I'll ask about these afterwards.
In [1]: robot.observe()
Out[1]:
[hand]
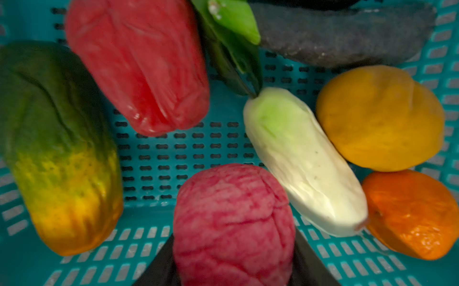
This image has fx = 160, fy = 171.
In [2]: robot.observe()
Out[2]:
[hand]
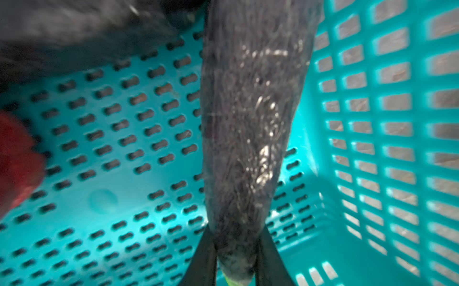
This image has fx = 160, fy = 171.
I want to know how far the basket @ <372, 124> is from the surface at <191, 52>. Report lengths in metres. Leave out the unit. 0.096
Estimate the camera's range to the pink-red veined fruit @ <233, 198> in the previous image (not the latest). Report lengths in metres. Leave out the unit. 0.070
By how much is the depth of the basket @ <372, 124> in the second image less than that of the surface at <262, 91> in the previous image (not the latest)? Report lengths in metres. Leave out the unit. 0.036
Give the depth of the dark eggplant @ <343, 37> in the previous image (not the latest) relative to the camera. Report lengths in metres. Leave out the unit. 0.097
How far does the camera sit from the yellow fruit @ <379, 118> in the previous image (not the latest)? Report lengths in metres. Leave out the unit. 0.097
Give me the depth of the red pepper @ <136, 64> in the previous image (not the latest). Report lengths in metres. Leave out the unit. 0.076
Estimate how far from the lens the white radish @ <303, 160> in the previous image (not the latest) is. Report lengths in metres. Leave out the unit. 0.105
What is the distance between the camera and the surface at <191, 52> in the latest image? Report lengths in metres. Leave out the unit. 0.089
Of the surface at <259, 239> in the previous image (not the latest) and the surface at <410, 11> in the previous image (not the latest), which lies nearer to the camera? surface at <259, 239> in the previous image (not the latest)
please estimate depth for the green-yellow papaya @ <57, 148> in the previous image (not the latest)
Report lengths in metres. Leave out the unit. 0.087
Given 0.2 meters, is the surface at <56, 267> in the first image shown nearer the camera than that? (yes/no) Yes
